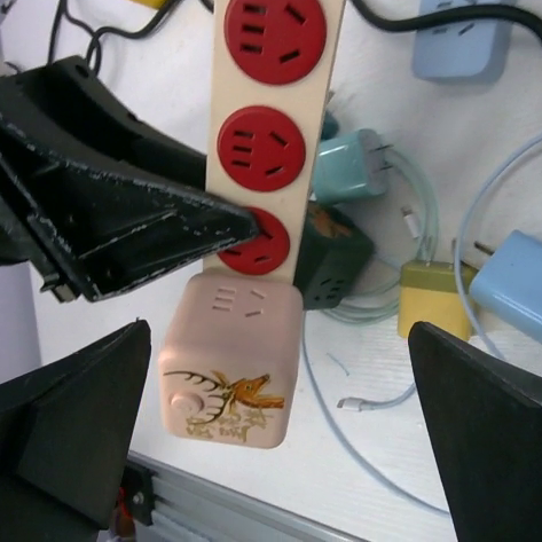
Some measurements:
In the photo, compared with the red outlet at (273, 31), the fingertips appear lower.
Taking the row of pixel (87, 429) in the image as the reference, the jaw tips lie above it.
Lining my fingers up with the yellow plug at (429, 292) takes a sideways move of 8.3 centimetres right.
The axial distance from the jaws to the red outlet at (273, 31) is 8.6 centimetres.
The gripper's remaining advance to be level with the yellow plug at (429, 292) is 7.3 centimetres.
